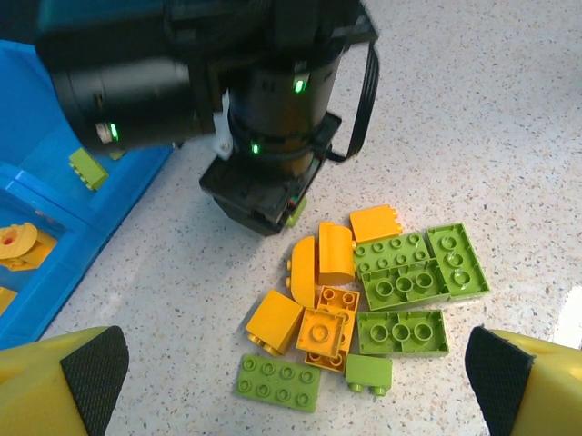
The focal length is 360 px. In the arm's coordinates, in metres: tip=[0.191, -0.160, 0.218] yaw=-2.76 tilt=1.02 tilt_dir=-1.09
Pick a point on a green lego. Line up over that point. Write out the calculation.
Green lego: pixel (269, 381)
Where the gripper would land: (343, 400)
Gap right in the picture ≈ -0.056 m
Gap up in the picture ≈ 0.013 m
Picture right, in the arm's axes = (cos(yaw), sin(yaw)) = (cos(-2.76), sin(-2.76)) = (-0.928, -0.372)
Picture up, in the arm's axes = (-sin(yaw), cos(yaw)) = (0.372, -0.928)
Move = gap right · picture right + gap up · picture up = -0.056 · (-0.928, -0.372) + 0.013 · (0.372, -0.928) = (0.057, 0.009) m
New position = tip + move = (0.191, -0.160) + (0.057, 0.009) = (0.248, -0.151) m
Distance to move = √(0.057² + 0.009²) = 0.058 m
Already lined up (within 0.02 m)? 0.058 ≥ 0.02, so no
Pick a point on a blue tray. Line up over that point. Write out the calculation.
Blue tray: pixel (43, 194)
Where the gripper would land: (343, 400)
Gap right in the picture ≈ -0.243 m
Gap up in the picture ≈ 0.154 m
Picture right, in the arm's axes = (cos(yaw), sin(yaw)) = (cos(-2.76), sin(-2.76)) = (-0.928, -0.372)
Picture up, in the arm's axes = (-sin(yaw), cos(yaw)) = (0.372, -0.928)
Move = gap right · picture right + gap up · picture up = -0.243 · (-0.928, -0.372) + 0.154 · (0.372, -0.928) = (0.283, -0.053) m
New position = tip + move = (0.191, -0.160) + (0.283, -0.053) = (0.474, -0.213) m
Distance to move = √(0.283² + (-0.053)²) = 0.288 m
Already lined up (within 0.02 m)? 0.288 ≥ 0.02, so no
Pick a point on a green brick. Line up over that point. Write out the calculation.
Green brick: pixel (398, 333)
Where the gripper would land: (343, 400)
Gap right in the picture ≈ 0.046 m
Gap up in the picture ≈ 0.044 m
Picture right, in the arm's axes = (cos(yaw), sin(yaw)) = (cos(-2.76), sin(-2.76)) = (-0.928, -0.372)
Picture up, in the arm's axes = (-sin(yaw), cos(yaw)) = (0.372, -0.928)
Move = gap right · picture right + gap up · picture up = 0.046 · (-0.928, -0.372) + 0.044 · (0.372, -0.928) = (-0.026, -0.058) m
New position = tip + move = (0.191, -0.160) + (-0.026, -0.058) = (0.165, -0.218) m
Distance to move = √((-0.026)² + (-0.058)²) = 0.064 m
Already lined up (within 0.02 m)? 0.064 ≥ 0.02, so no
